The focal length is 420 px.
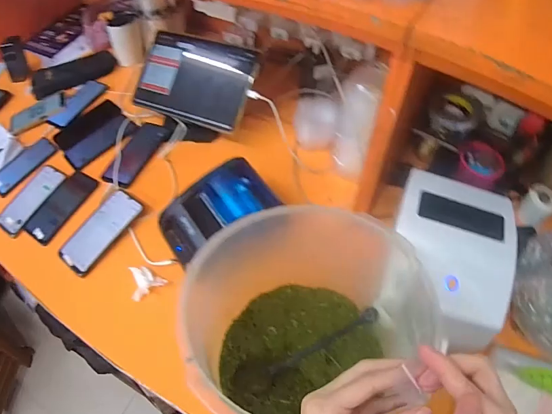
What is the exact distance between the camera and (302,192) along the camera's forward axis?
2.580ft

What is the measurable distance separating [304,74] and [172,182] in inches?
14.49

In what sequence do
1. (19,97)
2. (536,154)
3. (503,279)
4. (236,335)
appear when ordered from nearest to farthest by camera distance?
(503,279), (236,335), (536,154), (19,97)

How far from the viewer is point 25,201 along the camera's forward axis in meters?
0.742

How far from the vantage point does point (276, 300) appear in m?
0.553

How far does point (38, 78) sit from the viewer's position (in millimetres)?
980

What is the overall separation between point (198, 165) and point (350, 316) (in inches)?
16.46

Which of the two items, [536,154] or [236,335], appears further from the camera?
[536,154]

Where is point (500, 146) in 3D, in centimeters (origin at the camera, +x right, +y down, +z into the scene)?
(45.3, -12.7, 75.6)

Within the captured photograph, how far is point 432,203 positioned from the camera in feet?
1.784

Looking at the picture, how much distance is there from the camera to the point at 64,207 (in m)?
0.736

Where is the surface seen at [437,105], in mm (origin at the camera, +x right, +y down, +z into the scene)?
(336, -217, 817)

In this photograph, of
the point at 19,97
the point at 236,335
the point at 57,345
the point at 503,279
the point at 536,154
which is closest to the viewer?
the point at 503,279

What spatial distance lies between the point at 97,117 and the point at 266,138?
0.409m

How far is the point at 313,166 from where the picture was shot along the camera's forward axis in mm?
808

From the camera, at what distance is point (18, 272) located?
671 millimetres

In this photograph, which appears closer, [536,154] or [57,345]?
[536,154]

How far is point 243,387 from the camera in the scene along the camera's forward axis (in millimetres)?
504

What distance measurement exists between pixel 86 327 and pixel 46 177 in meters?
0.335

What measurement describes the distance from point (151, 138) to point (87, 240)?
0.266 meters

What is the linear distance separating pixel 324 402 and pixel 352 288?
31.0cm

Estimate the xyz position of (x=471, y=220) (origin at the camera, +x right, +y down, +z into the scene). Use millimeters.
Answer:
(267, 18, 530)

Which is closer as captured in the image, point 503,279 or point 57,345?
point 503,279
